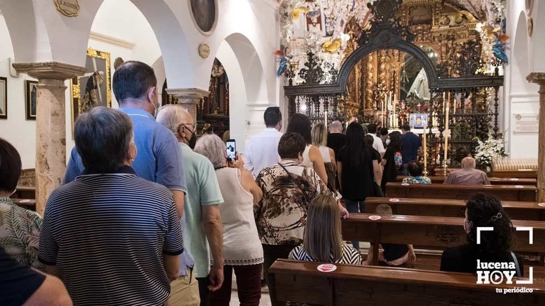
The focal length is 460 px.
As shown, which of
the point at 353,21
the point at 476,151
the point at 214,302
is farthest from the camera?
the point at 353,21

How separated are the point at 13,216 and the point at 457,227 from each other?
3.63 meters

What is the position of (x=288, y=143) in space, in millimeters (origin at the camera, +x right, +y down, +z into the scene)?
(123, -75, 3561)

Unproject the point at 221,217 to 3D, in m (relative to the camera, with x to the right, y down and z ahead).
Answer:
(-0.31, 0.39, 2.77)

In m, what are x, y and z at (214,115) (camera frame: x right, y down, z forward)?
(-1.95, -1.27, 15.62)

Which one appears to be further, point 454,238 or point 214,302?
point 454,238

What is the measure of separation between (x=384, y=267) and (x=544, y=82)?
5924 millimetres

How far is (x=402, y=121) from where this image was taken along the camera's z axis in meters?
14.7

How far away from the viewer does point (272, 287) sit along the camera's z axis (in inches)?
129

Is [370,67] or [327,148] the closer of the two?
[327,148]

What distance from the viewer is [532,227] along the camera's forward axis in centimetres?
394

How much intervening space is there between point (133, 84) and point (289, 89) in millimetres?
9935

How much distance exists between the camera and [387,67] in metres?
17.7

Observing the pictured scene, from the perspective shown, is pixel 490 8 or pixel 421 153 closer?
pixel 490 8

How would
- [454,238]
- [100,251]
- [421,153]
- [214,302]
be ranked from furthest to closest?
[421,153] > [454,238] > [214,302] > [100,251]

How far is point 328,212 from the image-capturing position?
2.61m

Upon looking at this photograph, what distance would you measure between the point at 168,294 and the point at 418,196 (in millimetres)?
5537

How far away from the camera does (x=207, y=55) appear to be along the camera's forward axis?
8.83 m

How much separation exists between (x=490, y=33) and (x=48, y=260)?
35.1ft

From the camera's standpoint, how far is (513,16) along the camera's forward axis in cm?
989

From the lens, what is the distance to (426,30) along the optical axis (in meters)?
17.5

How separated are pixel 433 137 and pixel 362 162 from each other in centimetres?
661

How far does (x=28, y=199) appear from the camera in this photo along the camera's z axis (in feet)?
21.1
